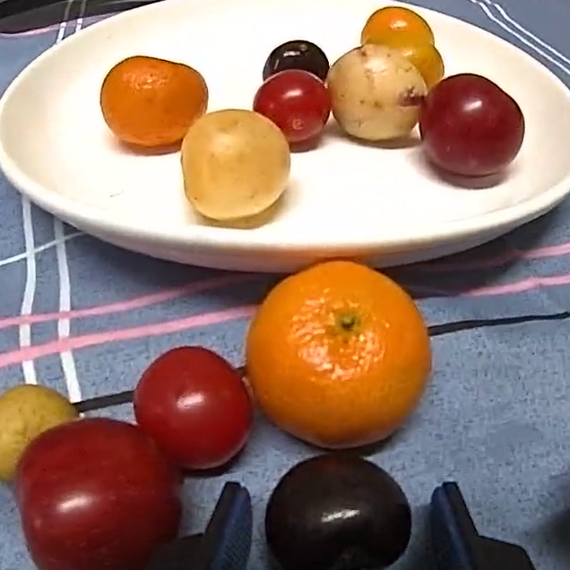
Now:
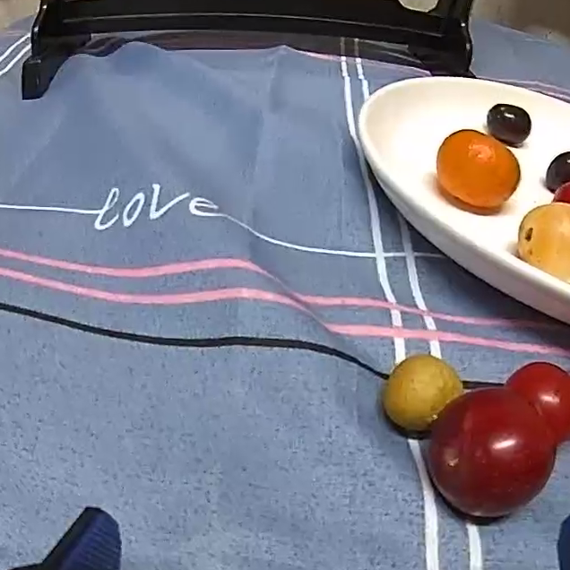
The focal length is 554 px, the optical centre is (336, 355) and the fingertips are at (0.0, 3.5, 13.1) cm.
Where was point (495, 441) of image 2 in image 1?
[62, 500]
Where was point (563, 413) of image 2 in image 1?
[200, 420]
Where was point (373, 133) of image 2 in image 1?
[19, 105]
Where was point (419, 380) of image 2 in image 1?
out of view
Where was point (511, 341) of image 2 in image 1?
[173, 320]
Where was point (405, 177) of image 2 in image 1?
[74, 142]
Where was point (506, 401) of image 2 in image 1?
[81, 437]
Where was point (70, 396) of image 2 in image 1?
out of view
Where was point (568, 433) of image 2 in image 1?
[219, 442]
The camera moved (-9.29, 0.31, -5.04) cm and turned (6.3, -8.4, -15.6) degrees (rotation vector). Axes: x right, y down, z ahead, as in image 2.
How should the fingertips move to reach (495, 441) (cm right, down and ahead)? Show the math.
Same point in image 1: (62, 500)
Lens distortion: too large to triangulate
Depth ≈ 14.8 cm
Right of the camera ≈ 4.4 cm
Down from the camera ≈ 2.4 cm
From the fingertips = (right, down, depth) - fingertips = (4.4, 2.4, 14.8) - (0.0, 3.5, 13.1) = (4.4, -1.1, 1.7) cm
Is that point where the fingertips would close? no
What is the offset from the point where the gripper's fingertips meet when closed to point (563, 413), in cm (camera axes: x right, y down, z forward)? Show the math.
Same point in image 1: (200, 420)
Lens distortion: significant, but it mostly cancels in the depth
Corrected for the turn = (200, 420) rotated by (-6.3, 8.4, 15.6) degrees = (261, 452)
Parallax in x = 261 - 563 = -302 px
Pixels from centre = 261 - 336 = -75 px
Depth = (focal length * move right - pixels from centre * move ahead) / parallax = (554 * (-9.29) - (-75) * (-5.04)) / (-302) = (-5146.66 - 378) / (-302) = -5524.66 / (-302) = 18.3 cm
Right of the camera ≈ 8.0 cm
Down from the camera ≈ 2.0 cm
From the fingertips = (right, down, depth) - fingertips = (8.0, 2.0, 18.3) - (0.0, 3.5, 13.1) = (8.0, -1.5, 5.2) cm
Is that point where the fingertips would close? no
